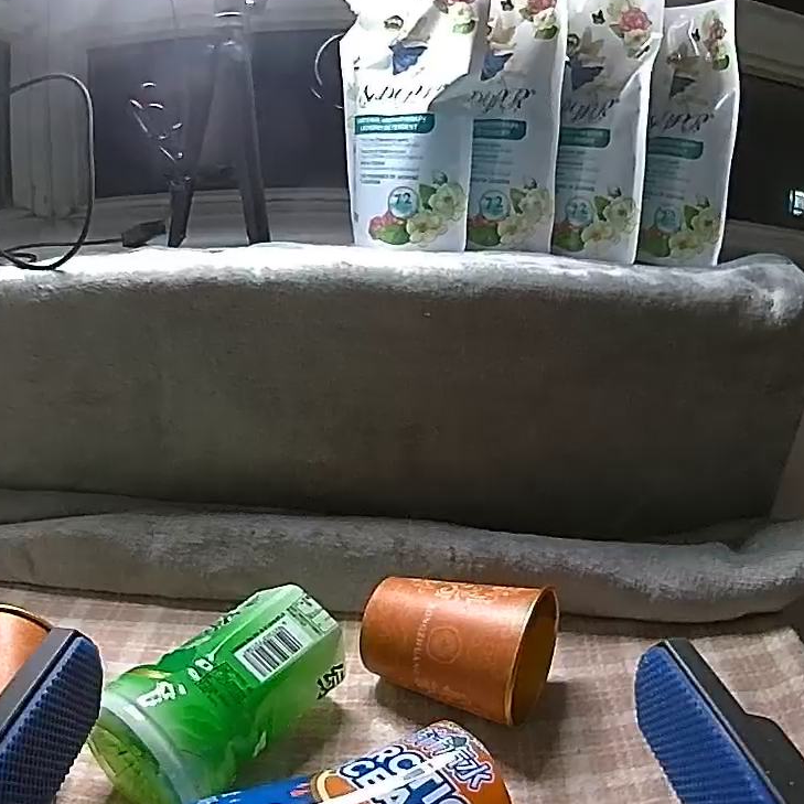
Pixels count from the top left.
What distance is the green can seen at x=184, y=721 from the camera at (inches)? Round it.
10in
How broad is the orange cup seen at x=479, y=647 (inches)? Round it.
2in
How far away does the orange cup seen at x=479, y=647 sit from the point where this was shot (inches)? Round it.
11in
